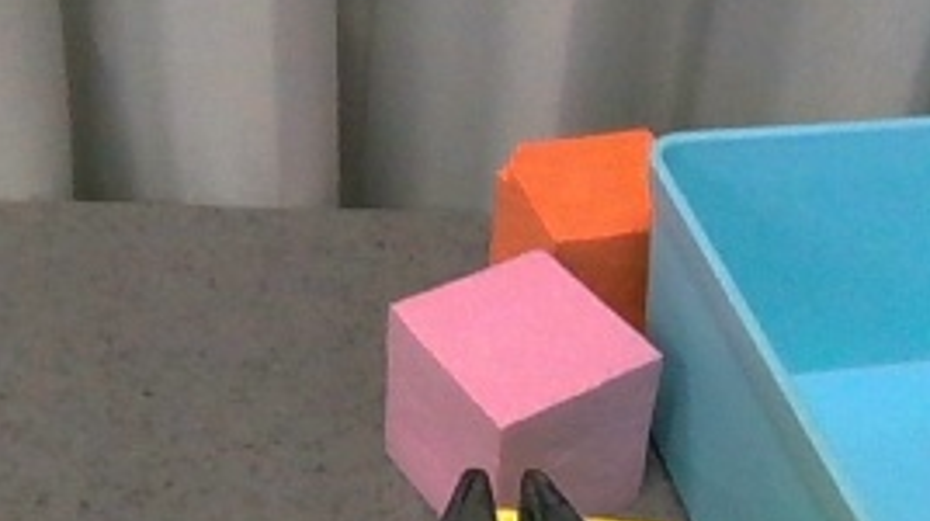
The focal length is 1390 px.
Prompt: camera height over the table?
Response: About 0.315 meters.

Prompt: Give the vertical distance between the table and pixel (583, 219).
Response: About 0.060 meters.

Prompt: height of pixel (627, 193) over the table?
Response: About 0.061 meters.

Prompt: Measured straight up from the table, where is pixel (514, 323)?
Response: About 0.063 meters.

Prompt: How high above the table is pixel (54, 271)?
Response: About 0.000 meters.

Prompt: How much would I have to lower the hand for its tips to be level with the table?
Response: About 0.241 meters.

